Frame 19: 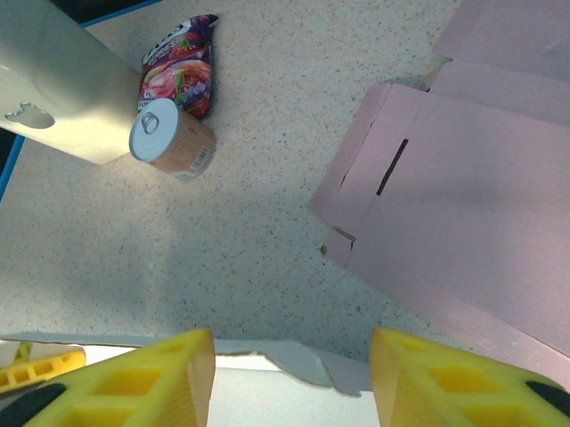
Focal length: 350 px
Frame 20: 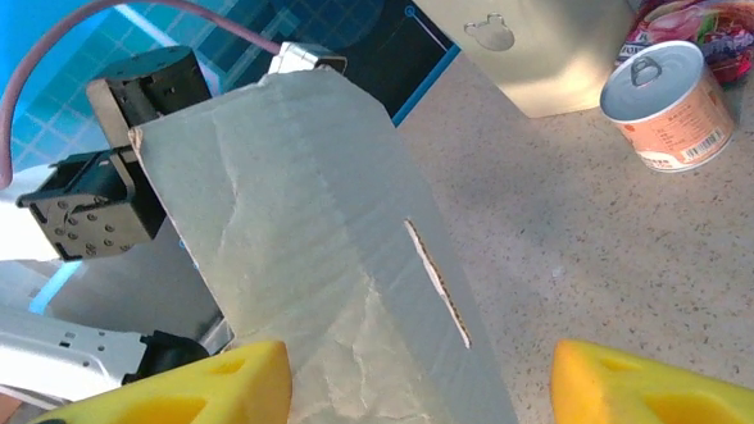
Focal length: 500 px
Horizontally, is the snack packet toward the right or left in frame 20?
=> right
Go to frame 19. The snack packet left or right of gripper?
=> left
